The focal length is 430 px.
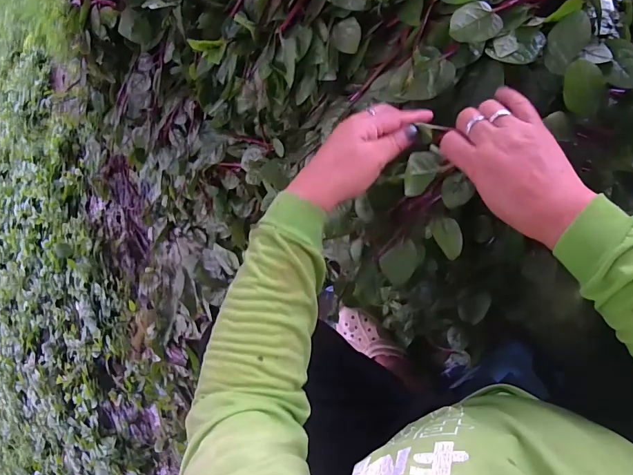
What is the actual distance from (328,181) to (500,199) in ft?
0.489

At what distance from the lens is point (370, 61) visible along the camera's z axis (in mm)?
514

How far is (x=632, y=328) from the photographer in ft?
0.805

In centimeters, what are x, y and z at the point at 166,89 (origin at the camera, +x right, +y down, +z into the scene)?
(-30.9, -29.8, 77.9)

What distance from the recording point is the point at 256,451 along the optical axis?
0.279m

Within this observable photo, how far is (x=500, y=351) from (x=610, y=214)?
0.406m

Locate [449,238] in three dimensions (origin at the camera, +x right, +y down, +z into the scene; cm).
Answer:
(14.8, 0.0, 45.9)

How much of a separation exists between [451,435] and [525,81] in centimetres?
39.7

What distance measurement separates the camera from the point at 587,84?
14.52 inches

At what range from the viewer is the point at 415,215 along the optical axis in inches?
17.74

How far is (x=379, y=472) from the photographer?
0.880 feet

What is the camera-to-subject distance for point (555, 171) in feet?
0.988

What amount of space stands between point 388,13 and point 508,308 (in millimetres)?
467

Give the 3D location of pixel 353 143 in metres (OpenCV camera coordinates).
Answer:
(0.032, -0.085, 0.375)

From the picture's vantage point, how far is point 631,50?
341mm

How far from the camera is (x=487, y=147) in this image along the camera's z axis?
0.326 m
